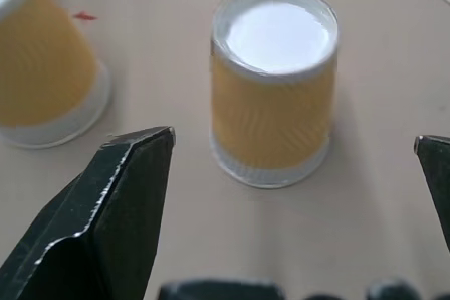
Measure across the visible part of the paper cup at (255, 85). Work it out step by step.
Actual span ~ 5.6 cm
Edges: (212, 83), (334, 89)
Span in the image = sqrt((334 - 212)**2 + (89 - 83)**2) = 122 px
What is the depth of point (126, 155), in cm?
7.3
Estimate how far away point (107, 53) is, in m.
0.261
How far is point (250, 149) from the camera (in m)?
0.189
